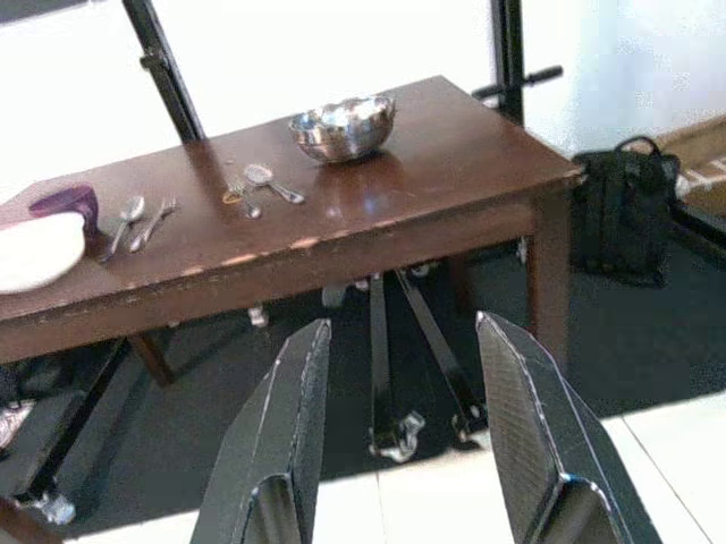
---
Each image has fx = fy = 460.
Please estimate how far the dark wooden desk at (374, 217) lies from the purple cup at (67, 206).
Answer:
449 mm
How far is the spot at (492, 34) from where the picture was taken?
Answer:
1100 mm
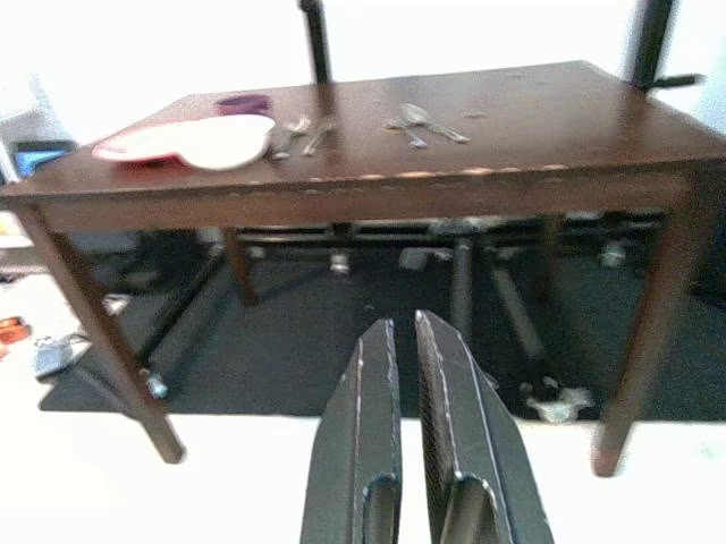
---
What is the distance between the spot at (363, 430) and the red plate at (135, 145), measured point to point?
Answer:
769 mm
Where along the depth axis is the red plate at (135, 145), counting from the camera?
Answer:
716 mm
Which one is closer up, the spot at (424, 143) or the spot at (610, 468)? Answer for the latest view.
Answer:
the spot at (424, 143)
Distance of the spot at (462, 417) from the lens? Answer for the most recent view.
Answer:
75 mm
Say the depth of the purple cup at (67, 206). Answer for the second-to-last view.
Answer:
639 mm
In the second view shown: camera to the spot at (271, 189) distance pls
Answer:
587 mm
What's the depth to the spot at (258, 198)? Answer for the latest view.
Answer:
599 mm
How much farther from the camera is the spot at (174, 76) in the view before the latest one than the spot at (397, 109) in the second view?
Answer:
309 mm
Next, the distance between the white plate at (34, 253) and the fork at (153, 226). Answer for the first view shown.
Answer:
143 mm
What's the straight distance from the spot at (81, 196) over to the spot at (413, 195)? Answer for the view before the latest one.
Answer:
481 mm
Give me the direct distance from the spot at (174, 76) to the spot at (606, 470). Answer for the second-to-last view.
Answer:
1223 mm
